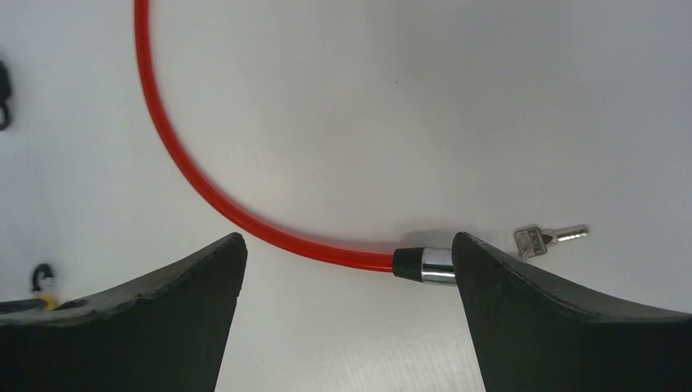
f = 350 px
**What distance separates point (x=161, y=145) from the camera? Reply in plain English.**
It's 35.5 centimetres away.

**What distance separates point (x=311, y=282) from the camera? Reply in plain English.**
It's 29.0 centimetres away.

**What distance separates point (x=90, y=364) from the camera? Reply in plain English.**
It's 6.2 centimetres away.

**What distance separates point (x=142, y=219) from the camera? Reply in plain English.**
It's 36.9 centimetres away.

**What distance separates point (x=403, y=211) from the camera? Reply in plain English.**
It's 25.9 centimetres away.

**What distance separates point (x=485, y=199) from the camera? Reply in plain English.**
It's 23.6 centimetres away.

